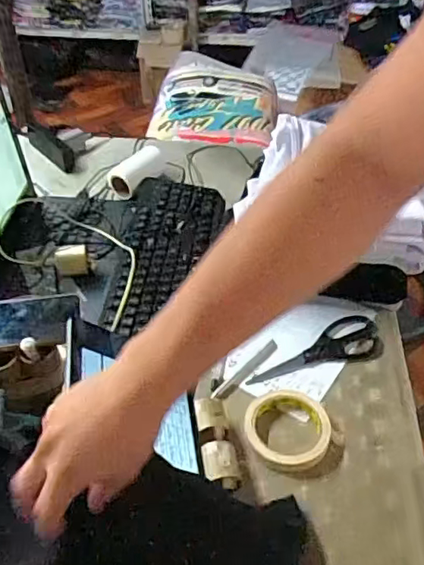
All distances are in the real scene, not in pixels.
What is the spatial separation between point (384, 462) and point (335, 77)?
2.408 m

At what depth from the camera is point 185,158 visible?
110.6 centimetres

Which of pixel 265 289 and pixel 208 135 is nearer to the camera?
pixel 265 289

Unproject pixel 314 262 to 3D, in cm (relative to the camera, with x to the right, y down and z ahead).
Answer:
(6.6, -1.3, 36.0)

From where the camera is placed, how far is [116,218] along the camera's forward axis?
3.103 feet

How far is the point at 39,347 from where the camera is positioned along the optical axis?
0.621 metres

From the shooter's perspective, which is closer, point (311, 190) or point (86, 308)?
point (311, 190)

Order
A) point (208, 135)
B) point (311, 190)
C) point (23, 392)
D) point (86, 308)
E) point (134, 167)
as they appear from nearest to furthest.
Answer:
1. point (311, 190)
2. point (23, 392)
3. point (86, 308)
4. point (134, 167)
5. point (208, 135)

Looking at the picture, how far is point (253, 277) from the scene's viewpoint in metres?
0.353

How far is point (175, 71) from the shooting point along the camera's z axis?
1.604 m

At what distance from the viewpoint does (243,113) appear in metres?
1.444

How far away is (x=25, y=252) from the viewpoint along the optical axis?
0.886m

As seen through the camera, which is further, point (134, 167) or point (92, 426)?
point (134, 167)

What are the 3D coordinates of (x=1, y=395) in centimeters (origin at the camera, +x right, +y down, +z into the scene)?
(-22.5, 12.0, 58.6)

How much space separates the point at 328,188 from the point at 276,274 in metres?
0.062

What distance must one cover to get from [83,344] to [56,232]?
37.9 centimetres

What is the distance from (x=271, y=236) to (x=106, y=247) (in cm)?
59.1

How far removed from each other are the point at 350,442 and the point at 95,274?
0.460 m

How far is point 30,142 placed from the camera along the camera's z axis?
3.898 ft

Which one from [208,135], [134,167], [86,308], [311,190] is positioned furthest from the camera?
[208,135]

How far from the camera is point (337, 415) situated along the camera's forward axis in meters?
0.685

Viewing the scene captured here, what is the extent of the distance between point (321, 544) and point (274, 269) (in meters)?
0.357

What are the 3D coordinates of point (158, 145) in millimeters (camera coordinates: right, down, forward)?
(-108, -272, 1109)
